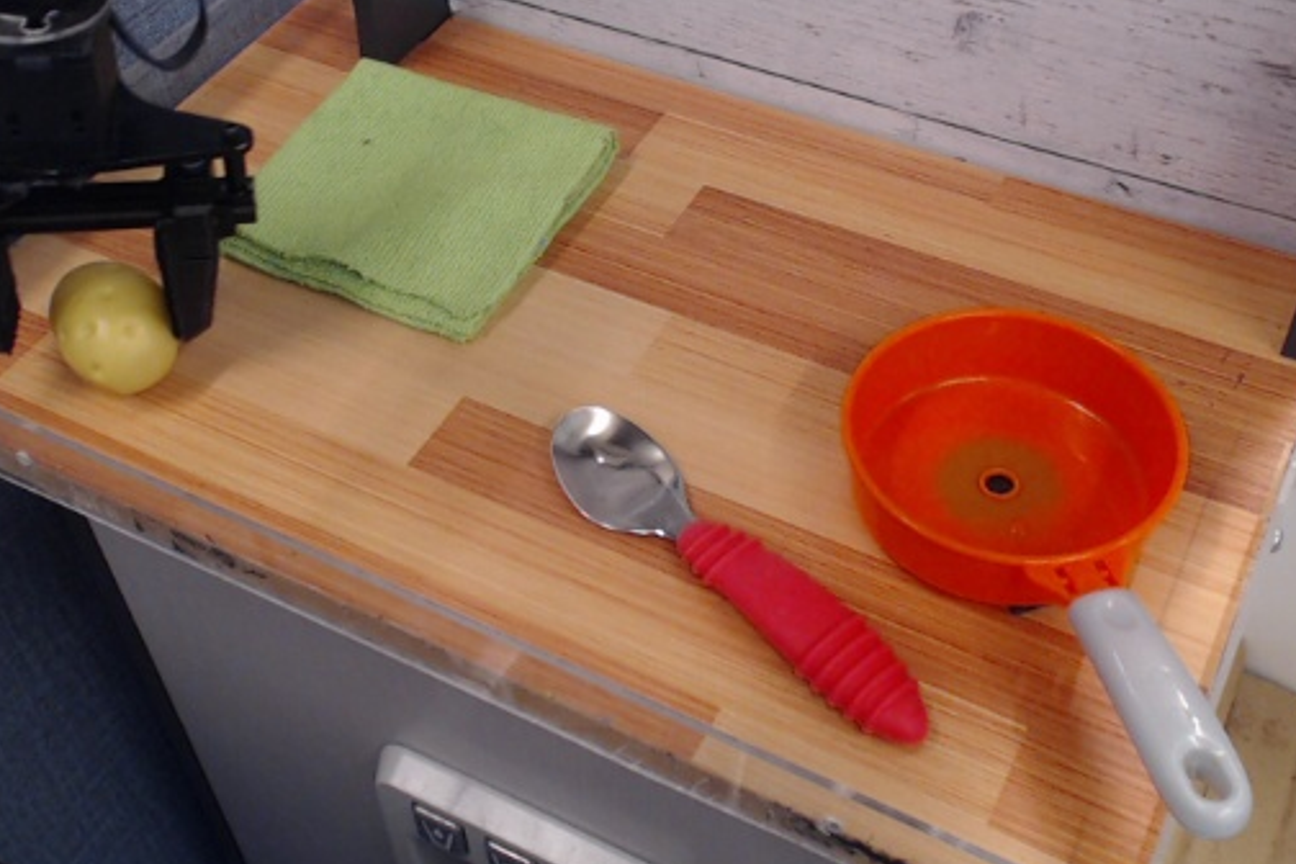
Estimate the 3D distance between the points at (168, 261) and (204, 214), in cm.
1.9
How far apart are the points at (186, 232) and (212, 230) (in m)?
0.007
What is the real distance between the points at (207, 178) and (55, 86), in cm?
5.0
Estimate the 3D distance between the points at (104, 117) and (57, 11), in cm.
3.7
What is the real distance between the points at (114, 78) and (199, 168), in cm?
3.6
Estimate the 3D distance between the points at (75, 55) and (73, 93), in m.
0.012
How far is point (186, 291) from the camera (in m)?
0.459
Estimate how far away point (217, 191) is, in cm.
45.2
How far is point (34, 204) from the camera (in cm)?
44.0
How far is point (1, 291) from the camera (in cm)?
46.4
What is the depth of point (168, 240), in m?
0.445
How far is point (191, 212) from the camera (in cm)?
44.1
